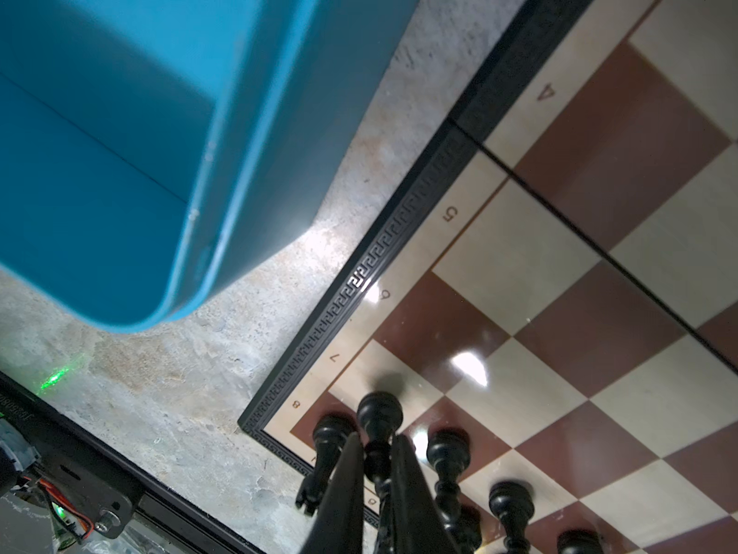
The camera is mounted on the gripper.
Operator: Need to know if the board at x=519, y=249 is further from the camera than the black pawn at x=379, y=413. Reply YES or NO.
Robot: NO
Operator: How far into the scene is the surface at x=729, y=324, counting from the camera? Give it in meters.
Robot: 0.078 m
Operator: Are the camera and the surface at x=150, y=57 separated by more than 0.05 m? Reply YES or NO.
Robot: YES
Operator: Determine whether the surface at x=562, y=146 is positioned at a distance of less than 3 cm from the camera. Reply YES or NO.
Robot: NO
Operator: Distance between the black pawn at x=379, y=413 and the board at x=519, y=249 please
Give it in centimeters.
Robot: 6.8 cm
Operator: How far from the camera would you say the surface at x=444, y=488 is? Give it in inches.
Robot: 4.2 in
